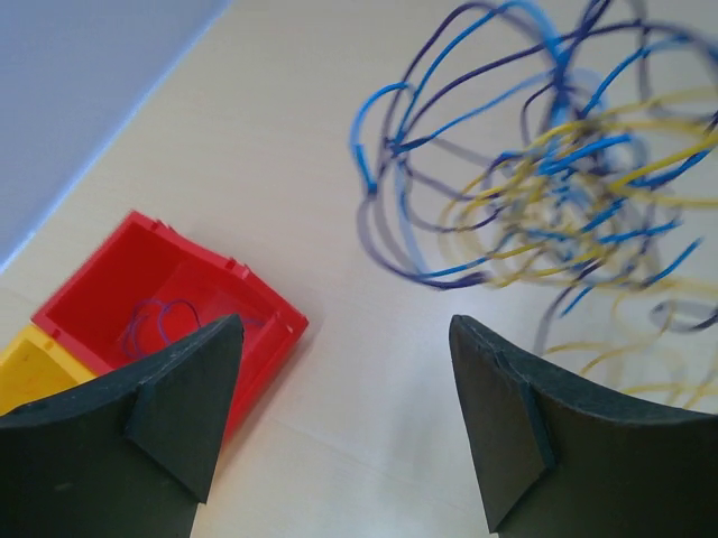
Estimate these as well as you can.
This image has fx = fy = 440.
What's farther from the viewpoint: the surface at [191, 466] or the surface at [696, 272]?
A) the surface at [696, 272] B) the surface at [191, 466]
A)

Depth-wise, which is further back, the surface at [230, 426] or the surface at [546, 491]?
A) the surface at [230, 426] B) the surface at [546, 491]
A)

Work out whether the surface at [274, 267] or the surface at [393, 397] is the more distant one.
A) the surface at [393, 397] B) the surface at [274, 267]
B)

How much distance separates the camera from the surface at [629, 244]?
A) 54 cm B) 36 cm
B)

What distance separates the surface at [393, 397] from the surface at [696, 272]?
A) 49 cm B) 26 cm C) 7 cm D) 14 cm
B)

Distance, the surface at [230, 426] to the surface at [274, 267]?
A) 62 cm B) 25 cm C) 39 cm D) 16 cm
D)

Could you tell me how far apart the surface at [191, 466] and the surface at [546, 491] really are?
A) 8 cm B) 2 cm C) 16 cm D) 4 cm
A)

